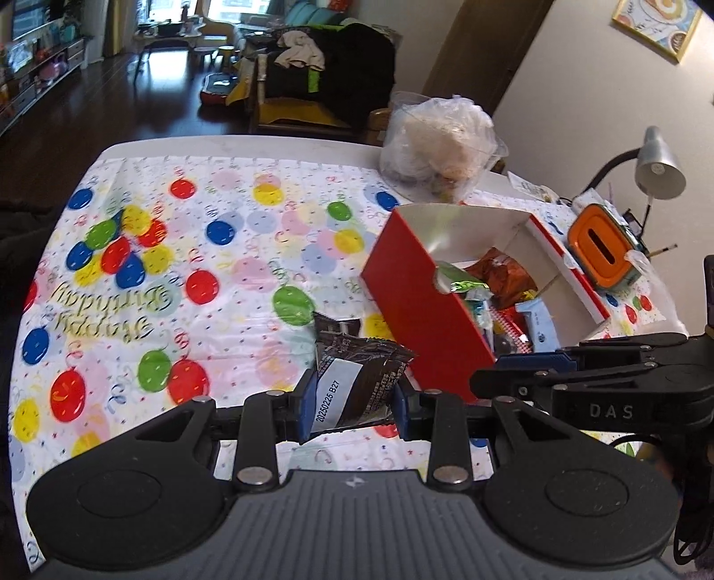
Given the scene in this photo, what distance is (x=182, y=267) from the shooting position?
1.113ft

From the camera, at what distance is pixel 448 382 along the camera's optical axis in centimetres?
30.0

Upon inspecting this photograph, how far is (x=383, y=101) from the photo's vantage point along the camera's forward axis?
71.71 inches

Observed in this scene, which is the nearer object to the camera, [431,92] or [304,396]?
[304,396]

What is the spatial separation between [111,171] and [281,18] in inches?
154.80

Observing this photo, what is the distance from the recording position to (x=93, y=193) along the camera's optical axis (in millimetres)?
358

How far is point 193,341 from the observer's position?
0.29 metres

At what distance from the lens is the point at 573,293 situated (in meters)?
0.41

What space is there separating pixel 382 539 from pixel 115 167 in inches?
22.60

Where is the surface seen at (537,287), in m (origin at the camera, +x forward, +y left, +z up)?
(0.472, -0.290, 0.016)

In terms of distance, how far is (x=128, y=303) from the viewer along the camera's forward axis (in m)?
0.29

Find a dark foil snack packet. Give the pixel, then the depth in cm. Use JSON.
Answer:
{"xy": [357, 379], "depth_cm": 12.5}

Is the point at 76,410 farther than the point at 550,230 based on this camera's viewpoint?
No

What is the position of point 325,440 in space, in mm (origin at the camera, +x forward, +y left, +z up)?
(278, 26, -127)

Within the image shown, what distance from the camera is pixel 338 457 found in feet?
0.89

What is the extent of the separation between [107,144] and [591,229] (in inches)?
96.96

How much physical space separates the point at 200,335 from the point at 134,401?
0.306ft

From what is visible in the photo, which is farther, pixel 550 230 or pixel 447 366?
pixel 550 230
